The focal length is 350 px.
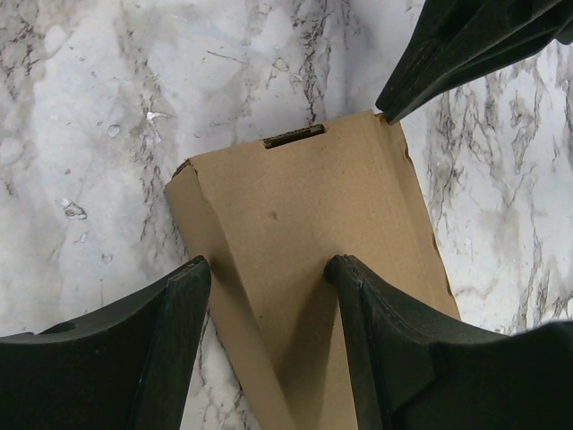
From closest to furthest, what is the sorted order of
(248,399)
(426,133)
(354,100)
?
1. (248,399)
2. (354,100)
3. (426,133)

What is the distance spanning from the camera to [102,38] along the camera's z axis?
0.166 meters

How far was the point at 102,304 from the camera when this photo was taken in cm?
15.8

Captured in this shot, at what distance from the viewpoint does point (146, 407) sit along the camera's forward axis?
3.21 inches

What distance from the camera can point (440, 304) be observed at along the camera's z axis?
0.172 metres

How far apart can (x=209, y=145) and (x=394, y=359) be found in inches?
5.75

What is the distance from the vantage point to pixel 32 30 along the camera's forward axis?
0.154 metres

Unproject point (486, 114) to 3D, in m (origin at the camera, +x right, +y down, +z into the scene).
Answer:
(0.162, -0.087, 0.287)

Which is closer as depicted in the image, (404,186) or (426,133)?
(404,186)

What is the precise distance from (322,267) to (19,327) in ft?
0.421

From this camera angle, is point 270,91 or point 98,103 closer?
point 98,103

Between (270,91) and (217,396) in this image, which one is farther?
(270,91)

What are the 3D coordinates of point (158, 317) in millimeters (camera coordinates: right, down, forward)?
(-34, 25, 90)

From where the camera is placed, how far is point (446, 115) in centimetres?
26.6

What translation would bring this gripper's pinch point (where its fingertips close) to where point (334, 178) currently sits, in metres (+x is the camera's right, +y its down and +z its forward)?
(0.026, -0.036, 0.001)

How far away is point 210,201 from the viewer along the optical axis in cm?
12.5

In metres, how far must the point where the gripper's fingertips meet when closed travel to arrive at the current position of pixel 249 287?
0.022

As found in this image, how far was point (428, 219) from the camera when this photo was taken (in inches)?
6.86

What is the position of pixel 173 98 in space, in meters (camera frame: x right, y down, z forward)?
(-0.059, -0.062, 0.178)

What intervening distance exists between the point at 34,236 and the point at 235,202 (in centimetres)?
9.3

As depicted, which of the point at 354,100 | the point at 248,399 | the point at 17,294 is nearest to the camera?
the point at 17,294

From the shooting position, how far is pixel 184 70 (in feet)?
0.597

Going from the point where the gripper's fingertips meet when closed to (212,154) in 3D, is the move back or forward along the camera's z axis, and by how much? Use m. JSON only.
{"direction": "back", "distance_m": 0.022}

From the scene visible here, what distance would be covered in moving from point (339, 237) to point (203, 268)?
0.057m

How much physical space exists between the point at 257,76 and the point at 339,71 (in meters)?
0.058

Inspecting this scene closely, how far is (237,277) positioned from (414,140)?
0.586 ft

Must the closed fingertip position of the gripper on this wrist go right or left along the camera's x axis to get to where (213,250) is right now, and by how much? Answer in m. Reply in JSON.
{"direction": "left", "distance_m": 0.023}
